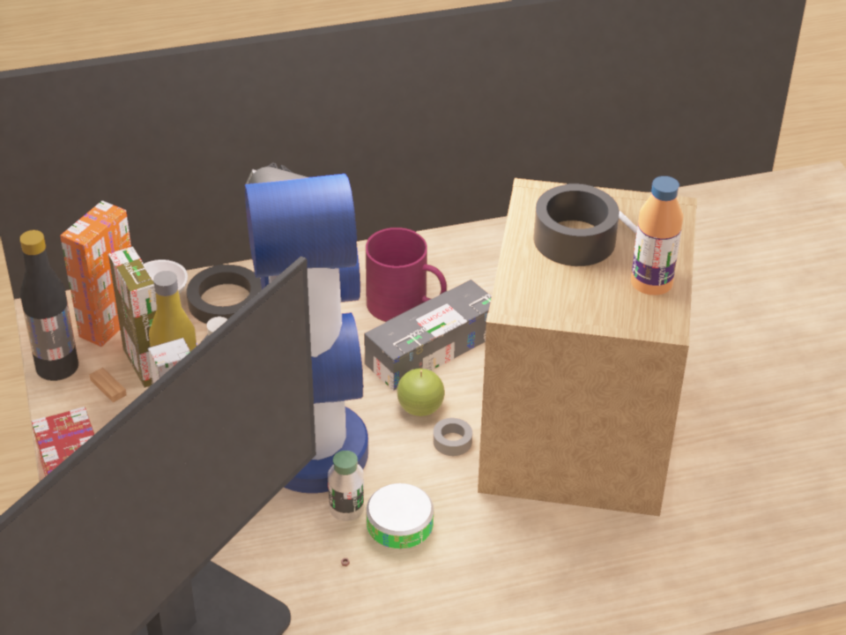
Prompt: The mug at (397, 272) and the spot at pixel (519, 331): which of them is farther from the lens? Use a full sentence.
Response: For the mug at (397, 272) versus the spot at pixel (519, 331), the deeper object is the mug at (397, 272).

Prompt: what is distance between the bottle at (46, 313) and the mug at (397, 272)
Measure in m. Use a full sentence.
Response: The bottle at (46, 313) and the mug at (397, 272) sit about 0.5 m from each other.

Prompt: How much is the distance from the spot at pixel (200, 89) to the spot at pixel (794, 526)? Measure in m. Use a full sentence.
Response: The actual distance between the spot at pixel (200, 89) and the spot at pixel (794, 526) is close to 1.1 m.

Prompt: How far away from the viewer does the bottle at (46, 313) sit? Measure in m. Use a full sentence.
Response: In this image, the depth of the bottle at (46, 313) is roughly 2.1 m.

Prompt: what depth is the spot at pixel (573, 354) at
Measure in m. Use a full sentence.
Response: In camera coordinates, the spot at pixel (573, 354) has a depth of 1.9 m.

